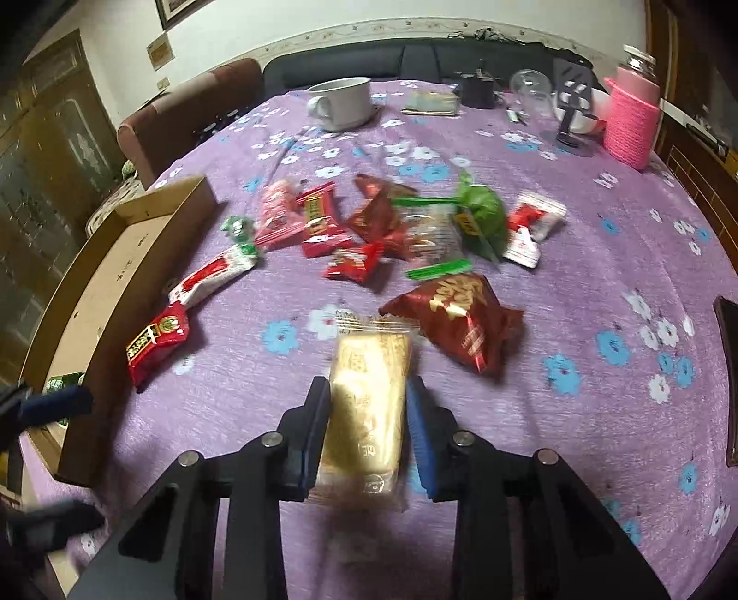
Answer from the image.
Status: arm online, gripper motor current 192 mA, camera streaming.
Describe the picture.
A black gripper reaches over a gold-wrapped packet on a table with a purple floral cloth, with colourful wrapped sweets scattered around and an open cardboard box to the left.

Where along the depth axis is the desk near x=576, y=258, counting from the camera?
0.159 m.

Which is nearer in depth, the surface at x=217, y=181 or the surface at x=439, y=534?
The surface at x=439, y=534.

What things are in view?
Wrapped sweets, cardboard box, white cup, pink bottle, sofa, table

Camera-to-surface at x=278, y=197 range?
0.205 m.

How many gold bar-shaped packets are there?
There is one gold bar-shaped packet.

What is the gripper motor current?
The gripper motor current is 192 mA.

